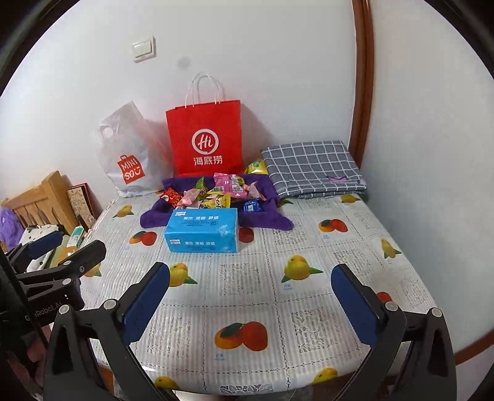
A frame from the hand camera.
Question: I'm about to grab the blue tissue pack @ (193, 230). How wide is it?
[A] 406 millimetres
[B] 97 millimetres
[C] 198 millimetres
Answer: [B] 97 millimetres

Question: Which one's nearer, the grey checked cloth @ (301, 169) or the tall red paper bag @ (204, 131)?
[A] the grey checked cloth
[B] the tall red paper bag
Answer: [B] the tall red paper bag

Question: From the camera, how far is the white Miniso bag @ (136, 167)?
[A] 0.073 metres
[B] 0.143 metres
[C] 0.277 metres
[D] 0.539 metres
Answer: [D] 0.539 metres

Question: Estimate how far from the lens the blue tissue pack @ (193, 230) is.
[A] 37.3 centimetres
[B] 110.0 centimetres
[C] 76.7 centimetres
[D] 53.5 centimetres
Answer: [A] 37.3 centimetres

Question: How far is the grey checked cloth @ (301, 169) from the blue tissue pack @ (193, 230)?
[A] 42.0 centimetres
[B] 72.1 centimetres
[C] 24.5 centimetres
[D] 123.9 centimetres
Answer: [A] 42.0 centimetres

